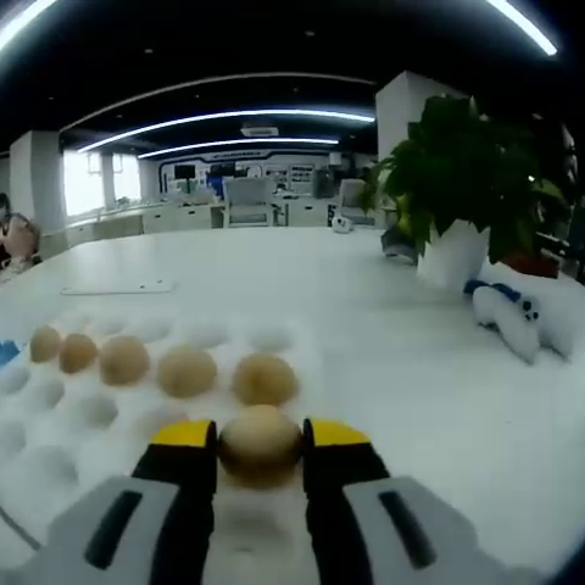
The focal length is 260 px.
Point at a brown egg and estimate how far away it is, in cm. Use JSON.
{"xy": [263, 378], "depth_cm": 14.0}
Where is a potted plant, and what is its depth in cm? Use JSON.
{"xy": [464, 183], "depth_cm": 23.2}
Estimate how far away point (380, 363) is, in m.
0.210
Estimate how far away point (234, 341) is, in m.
0.202
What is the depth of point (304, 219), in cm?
241.9
